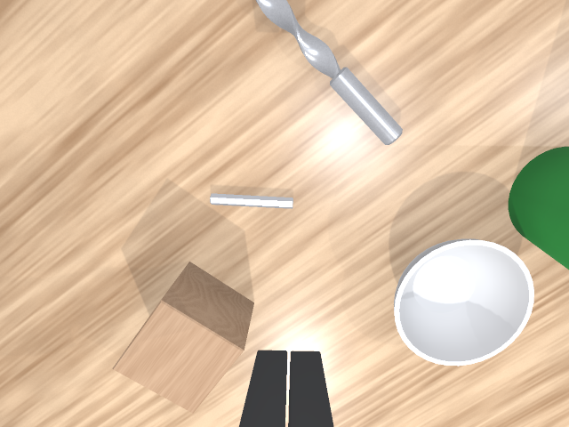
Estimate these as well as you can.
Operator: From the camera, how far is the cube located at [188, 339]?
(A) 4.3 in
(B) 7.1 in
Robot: (B)
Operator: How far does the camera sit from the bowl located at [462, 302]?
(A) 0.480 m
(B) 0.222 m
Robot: (B)
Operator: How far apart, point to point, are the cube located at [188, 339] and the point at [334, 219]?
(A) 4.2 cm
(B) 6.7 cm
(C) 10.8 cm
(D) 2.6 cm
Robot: (C)
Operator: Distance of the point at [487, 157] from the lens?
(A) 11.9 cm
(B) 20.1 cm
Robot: (B)
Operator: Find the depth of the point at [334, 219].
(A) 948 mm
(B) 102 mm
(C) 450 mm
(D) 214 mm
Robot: (D)
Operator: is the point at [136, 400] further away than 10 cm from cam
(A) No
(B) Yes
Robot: (B)
